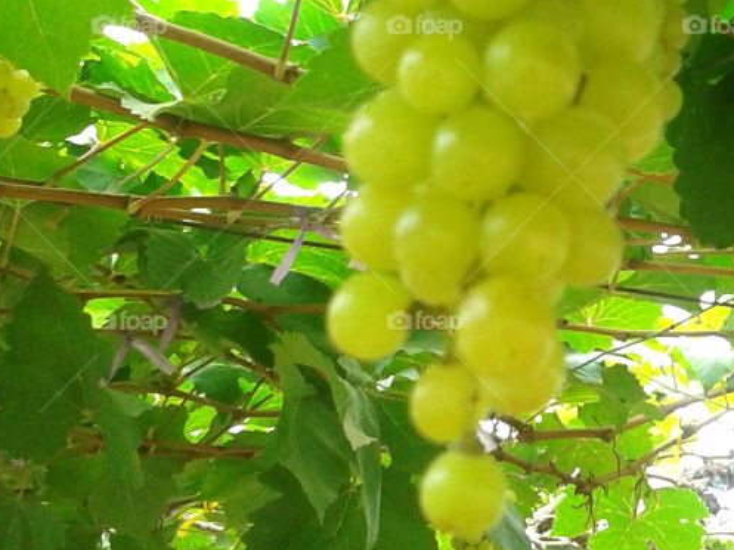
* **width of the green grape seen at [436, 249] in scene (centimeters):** 2.0
